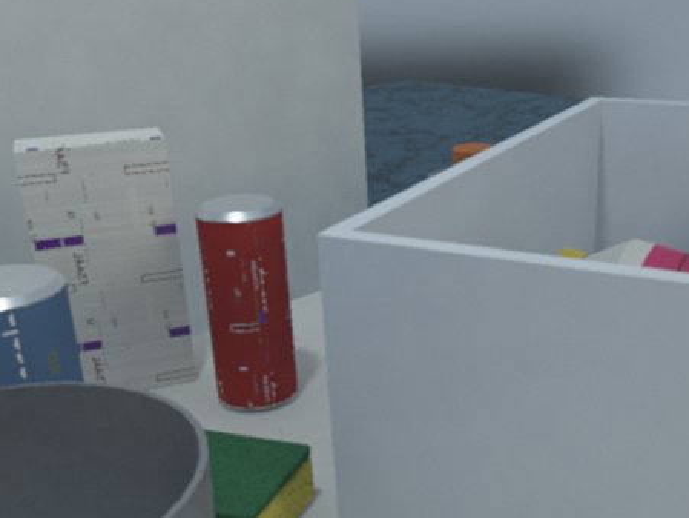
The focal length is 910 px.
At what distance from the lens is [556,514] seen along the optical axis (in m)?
0.361

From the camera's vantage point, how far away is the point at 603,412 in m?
0.336

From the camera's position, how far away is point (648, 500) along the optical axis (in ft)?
1.105

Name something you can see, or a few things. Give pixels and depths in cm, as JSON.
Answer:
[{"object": "box", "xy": [112, 251], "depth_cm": 61.0}, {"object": "can", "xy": [247, 300], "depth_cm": 57.2}]

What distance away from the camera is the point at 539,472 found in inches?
14.14

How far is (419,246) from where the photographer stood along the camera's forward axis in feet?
1.179

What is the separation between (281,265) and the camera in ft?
1.905

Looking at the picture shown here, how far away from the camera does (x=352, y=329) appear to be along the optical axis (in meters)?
0.387

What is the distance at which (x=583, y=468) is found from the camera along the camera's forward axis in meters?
0.348
